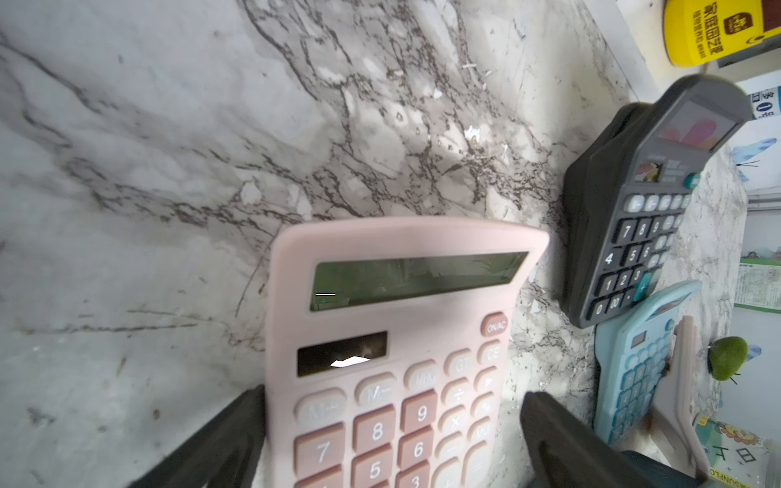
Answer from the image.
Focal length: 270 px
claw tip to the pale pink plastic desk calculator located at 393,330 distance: 0.024m
